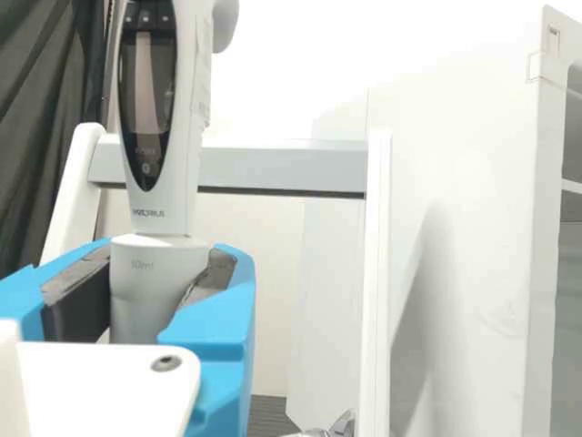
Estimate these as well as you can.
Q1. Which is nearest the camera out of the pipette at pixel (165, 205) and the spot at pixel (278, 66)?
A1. The closer one is the pipette at pixel (165, 205).

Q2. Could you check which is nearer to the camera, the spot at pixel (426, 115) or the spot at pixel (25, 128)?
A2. The spot at pixel (426, 115) is closest.

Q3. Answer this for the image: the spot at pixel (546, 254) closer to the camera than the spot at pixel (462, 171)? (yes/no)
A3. yes

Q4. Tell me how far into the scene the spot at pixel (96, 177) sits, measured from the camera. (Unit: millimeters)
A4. 365 mm, roughly.

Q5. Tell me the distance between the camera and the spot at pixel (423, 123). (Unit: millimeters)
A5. Roughly 387 mm.

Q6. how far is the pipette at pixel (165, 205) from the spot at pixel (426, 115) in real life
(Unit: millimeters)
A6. Looks like 329 mm.

